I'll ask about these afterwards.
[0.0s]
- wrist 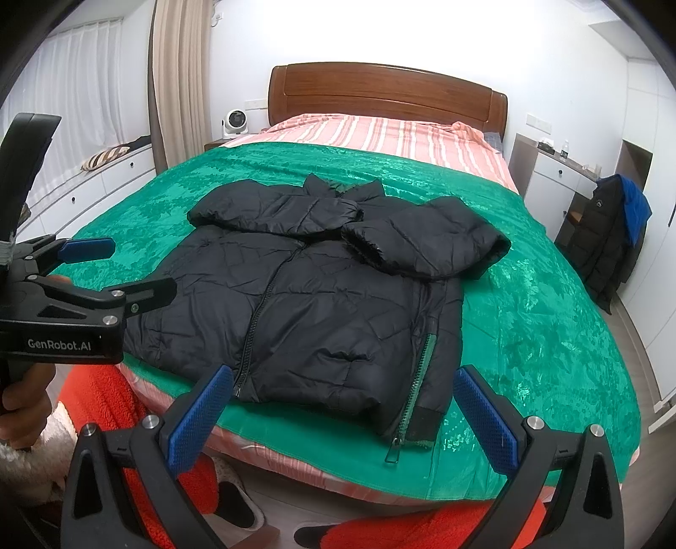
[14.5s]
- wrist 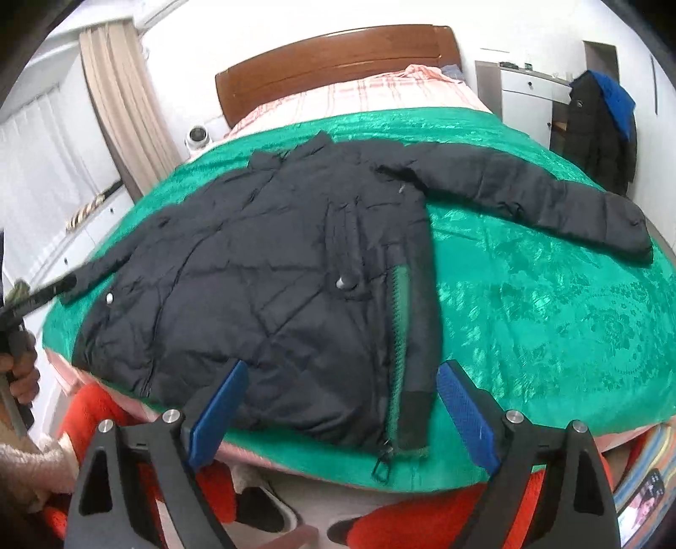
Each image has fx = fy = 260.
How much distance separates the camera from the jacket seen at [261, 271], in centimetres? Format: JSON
{"answer_cm": 21.6}
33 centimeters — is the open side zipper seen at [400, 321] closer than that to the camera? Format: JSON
{"answer": true}
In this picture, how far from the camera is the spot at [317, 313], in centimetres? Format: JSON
{"answer_cm": 18.4}
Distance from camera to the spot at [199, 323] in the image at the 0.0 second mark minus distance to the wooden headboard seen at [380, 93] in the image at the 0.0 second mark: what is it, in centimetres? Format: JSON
{"answer_cm": -127.7}
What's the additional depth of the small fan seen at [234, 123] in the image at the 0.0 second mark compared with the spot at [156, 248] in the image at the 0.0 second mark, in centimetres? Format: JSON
{"answer_cm": 140.3}
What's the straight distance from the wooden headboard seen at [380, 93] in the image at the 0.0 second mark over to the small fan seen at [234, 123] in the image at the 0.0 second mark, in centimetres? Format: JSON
{"answer_cm": 131.2}
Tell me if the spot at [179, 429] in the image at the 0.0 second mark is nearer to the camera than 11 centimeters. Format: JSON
{"answer": true}
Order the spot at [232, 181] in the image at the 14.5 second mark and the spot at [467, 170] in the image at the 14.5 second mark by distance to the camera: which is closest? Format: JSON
{"answer": "spot at [467, 170] in the image at the 14.5 second mark"}
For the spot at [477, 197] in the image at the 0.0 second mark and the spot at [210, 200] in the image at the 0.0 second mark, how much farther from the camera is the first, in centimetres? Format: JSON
{"answer_cm": 31.7}
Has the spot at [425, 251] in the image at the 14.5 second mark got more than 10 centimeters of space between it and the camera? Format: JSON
{"answer": true}
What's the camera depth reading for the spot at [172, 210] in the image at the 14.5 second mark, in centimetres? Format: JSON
{"answer_cm": 46.2}
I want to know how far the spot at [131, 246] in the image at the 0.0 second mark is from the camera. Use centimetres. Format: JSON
{"answer_cm": 47.9}
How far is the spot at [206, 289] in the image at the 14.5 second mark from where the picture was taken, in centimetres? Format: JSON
{"answer_cm": 23.1}
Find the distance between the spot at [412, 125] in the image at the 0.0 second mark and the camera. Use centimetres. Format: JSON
{"answer_cm": 151.2}
